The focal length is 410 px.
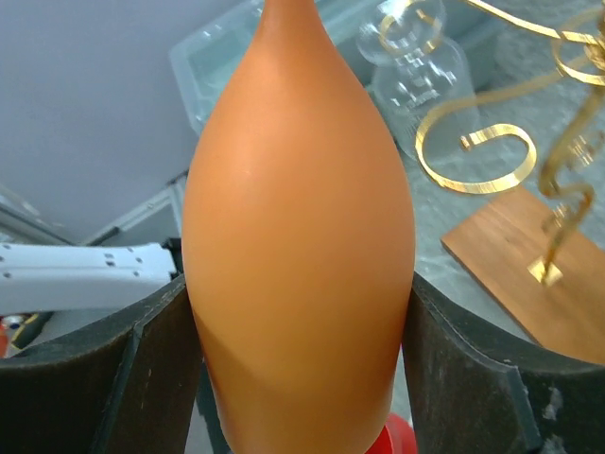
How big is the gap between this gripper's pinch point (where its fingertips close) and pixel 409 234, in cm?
5.2

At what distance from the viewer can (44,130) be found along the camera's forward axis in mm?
617

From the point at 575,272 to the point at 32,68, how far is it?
711mm

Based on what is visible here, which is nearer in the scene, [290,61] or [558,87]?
[290,61]

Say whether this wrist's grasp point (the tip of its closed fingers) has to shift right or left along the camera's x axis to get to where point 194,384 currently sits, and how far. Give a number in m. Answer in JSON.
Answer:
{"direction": "left", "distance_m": 0.033}

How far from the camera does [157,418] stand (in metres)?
0.096

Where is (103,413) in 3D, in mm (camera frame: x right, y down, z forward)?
(-35, 33, 74)

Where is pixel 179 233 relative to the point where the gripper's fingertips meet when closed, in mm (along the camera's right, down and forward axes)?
(-210, -8, 557)

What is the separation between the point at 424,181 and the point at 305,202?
0.516 metres

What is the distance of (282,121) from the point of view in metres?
0.092

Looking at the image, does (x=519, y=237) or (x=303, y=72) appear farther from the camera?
(x=519, y=237)

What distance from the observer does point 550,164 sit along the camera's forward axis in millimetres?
266

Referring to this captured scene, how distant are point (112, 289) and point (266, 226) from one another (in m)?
0.377

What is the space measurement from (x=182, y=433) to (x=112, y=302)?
0.349 metres

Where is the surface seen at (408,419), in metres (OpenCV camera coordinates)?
(0.117, 0.210, 0.443)

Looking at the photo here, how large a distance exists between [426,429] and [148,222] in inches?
28.33

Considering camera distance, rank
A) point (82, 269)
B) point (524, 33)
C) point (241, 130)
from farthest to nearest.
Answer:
1. point (524, 33)
2. point (82, 269)
3. point (241, 130)

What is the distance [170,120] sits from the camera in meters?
0.681

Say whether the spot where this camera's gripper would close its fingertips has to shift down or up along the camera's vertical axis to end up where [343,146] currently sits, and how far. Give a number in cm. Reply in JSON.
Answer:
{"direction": "up", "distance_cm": 3.7}

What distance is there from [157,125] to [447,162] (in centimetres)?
46.2

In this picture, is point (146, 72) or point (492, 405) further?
point (146, 72)

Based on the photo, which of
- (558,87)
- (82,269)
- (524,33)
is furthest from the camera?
(524,33)

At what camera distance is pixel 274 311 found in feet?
0.313

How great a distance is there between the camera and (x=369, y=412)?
114 mm

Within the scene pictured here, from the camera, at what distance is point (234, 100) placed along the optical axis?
0.099 m

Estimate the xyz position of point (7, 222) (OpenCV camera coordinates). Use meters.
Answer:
(-0.464, -0.007, 0.661)

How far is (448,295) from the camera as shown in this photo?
0.489m
